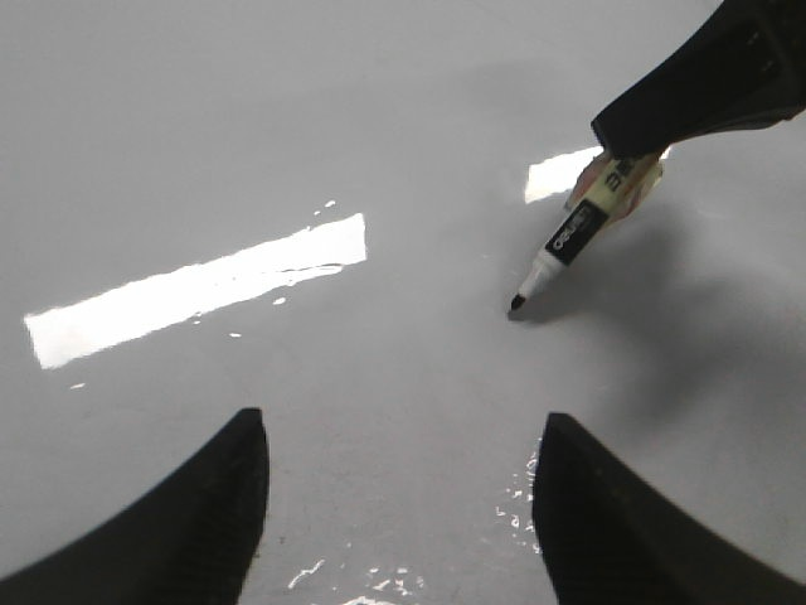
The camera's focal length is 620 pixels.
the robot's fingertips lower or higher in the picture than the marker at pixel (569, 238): lower
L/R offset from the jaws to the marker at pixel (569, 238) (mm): right 77
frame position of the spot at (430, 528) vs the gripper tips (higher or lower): lower
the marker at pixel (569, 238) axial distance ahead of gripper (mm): 168
